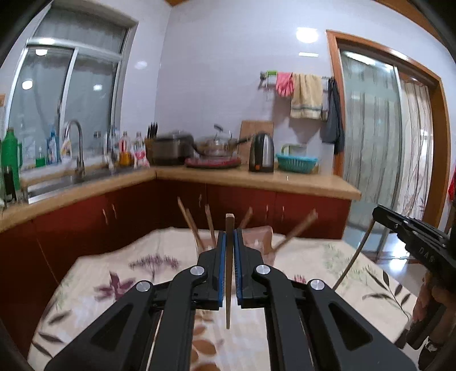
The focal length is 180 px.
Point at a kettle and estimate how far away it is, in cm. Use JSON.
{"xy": [261, 154], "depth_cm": 92.3}
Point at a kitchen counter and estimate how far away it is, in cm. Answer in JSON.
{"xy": [256, 177], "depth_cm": 85.8}
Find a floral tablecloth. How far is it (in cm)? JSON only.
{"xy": [137, 274], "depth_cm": 40.5}
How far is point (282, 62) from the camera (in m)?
1.073
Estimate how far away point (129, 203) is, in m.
0.835
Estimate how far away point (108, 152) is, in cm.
108.4
